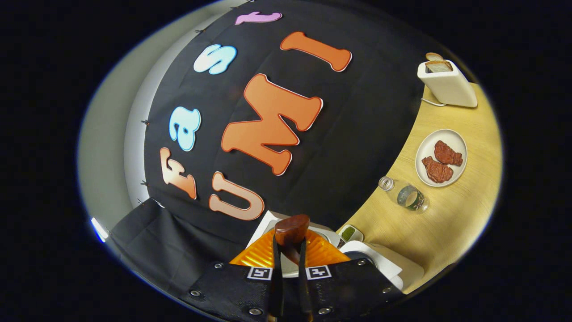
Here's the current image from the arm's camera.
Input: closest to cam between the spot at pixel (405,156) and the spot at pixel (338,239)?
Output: The spot at pixel (338,239).
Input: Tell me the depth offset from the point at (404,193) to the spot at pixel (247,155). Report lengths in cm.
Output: 33.8 cm.
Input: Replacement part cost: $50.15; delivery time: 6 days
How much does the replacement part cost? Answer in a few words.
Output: $50.15
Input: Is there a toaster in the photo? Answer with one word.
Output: Yes
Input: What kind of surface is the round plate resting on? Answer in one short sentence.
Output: The plate is resting on a light wooden table.
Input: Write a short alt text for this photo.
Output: Gripper view of a table and colorful letters
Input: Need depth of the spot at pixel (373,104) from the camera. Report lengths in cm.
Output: 45.7 cm.
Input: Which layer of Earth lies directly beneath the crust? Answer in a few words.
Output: The mantle
